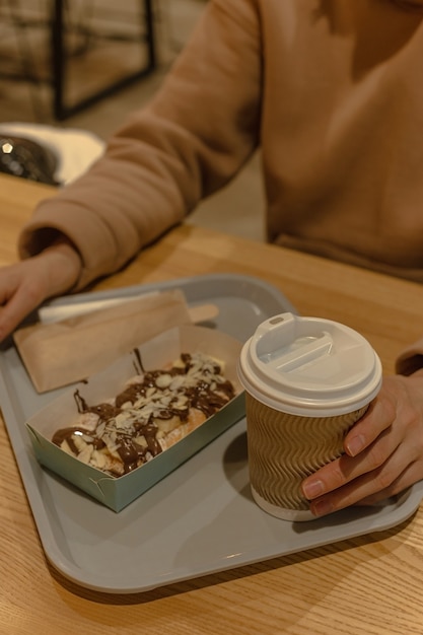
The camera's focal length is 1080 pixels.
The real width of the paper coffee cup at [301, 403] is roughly 7.4 cm.
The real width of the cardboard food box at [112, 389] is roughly 8.5 cm.
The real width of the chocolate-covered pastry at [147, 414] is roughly 5.3 cm.
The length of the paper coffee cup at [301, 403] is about 12.2 cm.
